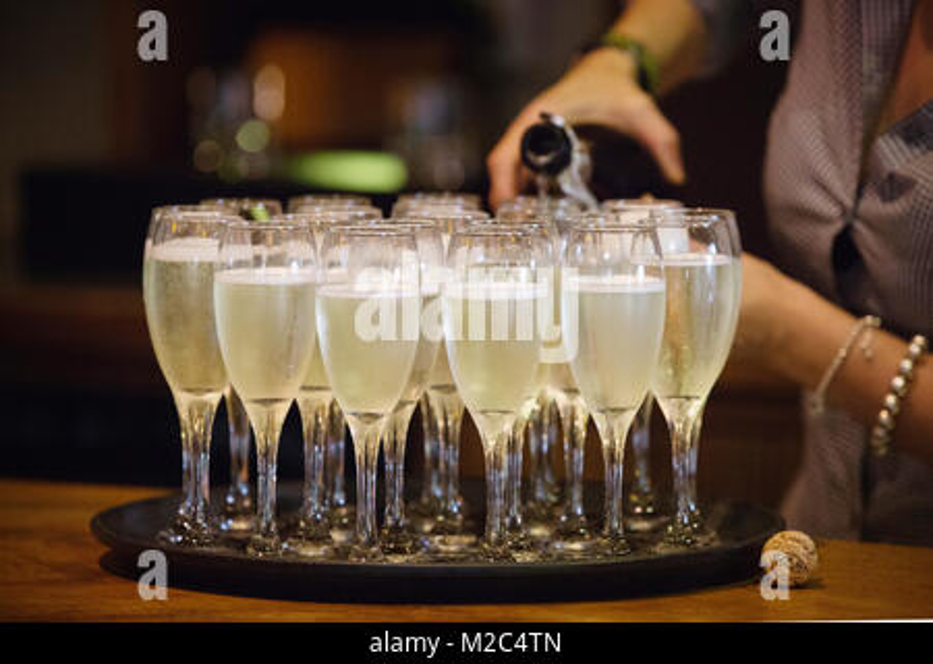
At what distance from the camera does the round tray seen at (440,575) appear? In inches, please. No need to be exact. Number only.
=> 41
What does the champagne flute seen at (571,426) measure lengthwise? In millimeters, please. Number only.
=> 186
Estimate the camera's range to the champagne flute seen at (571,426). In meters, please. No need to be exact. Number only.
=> 1.18
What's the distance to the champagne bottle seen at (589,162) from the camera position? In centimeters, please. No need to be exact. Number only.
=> 133
